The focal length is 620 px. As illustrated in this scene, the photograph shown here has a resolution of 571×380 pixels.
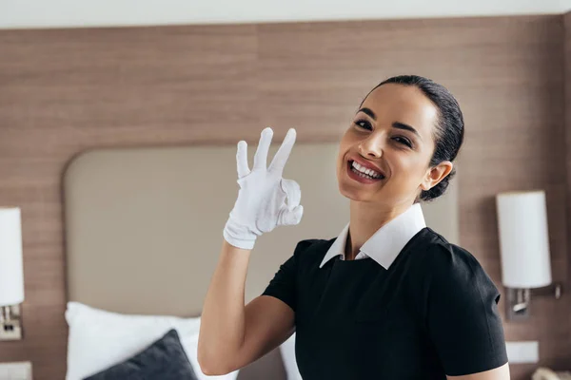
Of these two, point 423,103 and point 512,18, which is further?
point 512,18

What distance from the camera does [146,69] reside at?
2.66 metres

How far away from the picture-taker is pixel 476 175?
2.74m

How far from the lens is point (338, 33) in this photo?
2.69 meters

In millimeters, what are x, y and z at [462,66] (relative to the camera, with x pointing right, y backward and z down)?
(775, -2713, -545)

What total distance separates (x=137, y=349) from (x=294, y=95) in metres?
1.23

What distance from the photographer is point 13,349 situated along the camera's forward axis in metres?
2.66

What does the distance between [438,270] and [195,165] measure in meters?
1.77

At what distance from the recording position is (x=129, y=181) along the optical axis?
262cm

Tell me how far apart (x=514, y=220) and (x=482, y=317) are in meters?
1.77

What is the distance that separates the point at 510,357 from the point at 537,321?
0.21 meters

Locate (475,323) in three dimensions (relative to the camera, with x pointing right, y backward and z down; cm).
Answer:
(29, -94, 20)

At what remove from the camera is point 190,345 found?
7.88 ft

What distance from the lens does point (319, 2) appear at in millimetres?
2705

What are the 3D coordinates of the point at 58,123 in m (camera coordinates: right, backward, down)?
(-0.97, -2.65, -0.28)

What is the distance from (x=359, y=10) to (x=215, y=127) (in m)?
0.81

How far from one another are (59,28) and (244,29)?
787 mm

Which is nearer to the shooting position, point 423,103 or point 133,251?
point 423,103

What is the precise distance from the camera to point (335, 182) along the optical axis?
2.63m

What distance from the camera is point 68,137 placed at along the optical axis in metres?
2.66

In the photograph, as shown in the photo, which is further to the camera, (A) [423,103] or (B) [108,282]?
(B) [108,282]
